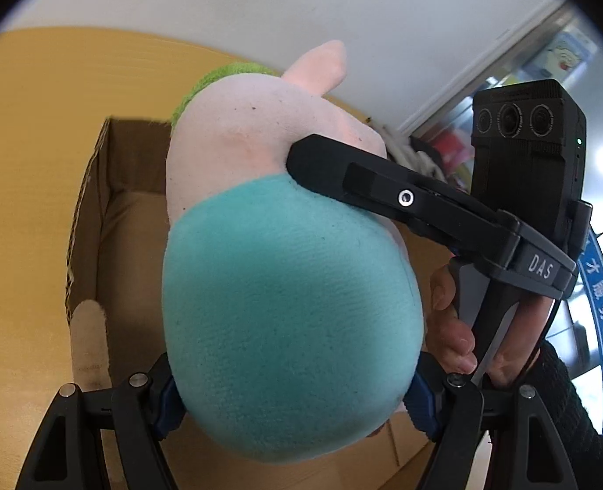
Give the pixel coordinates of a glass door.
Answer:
(558, 70)

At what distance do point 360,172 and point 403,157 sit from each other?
2.241ft

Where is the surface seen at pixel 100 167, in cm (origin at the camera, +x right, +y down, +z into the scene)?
(-14.3, -5.6, 14.8)

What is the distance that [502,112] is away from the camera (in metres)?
0.098

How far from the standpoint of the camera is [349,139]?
0.317 ft

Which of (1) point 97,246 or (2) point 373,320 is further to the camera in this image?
(1) point 97,246

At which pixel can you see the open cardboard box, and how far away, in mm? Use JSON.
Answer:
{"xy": [88, 228], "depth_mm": 134}

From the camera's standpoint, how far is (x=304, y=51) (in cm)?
56.1

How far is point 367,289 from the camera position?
0.241ft

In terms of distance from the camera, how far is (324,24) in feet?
1.624

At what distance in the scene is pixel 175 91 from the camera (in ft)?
1.056

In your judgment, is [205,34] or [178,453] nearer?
[178,453]

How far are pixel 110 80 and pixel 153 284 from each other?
1.028 feet

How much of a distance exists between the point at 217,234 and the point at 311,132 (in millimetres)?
48

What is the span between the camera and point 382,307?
7.4cm

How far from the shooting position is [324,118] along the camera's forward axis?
0.092m

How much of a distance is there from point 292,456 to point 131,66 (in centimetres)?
49.5

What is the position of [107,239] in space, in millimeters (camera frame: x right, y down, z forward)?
(-155, -5, 175)

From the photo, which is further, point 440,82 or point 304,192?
point 440,82
